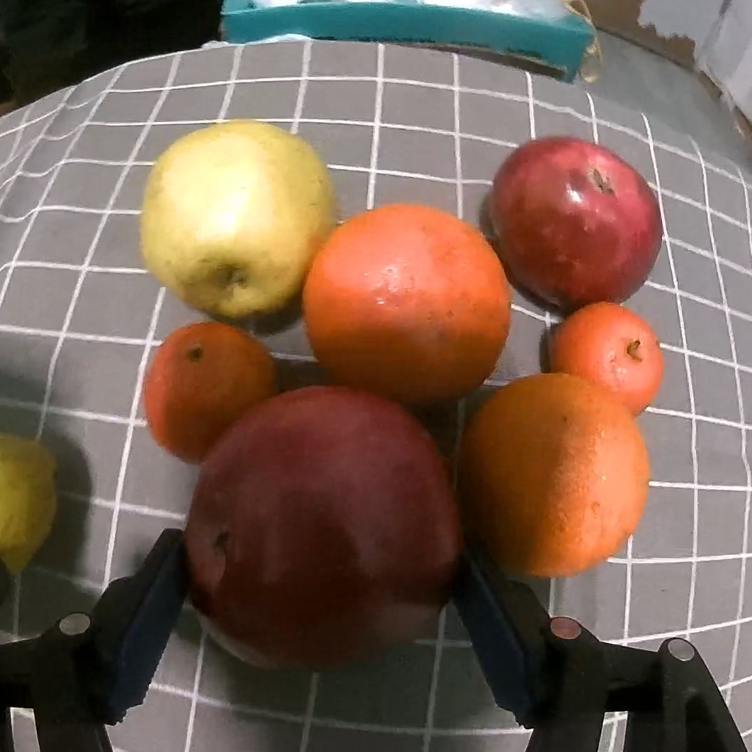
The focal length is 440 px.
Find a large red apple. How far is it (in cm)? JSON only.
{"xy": [326, 540], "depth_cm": 8.2}
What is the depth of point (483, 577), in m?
0.089
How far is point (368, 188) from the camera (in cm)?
17.4
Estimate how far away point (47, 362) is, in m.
0.156
